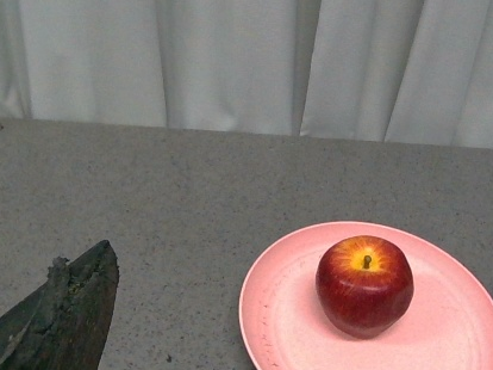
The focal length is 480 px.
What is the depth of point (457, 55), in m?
0.629
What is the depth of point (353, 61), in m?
0.644
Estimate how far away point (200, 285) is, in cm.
45.3
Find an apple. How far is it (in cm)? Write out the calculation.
Location: (363, 281)
Opposite edges: (337, 242), (391, 324)
Size in pixels = sqrt((391 - 337)**2 + (324 - 242)**2) = 98 px
True size ~ 7.7 cm
Distance from the camera = focal length * true size / size in pixels = 480 * 7.7 / 98 = 37.7 cm
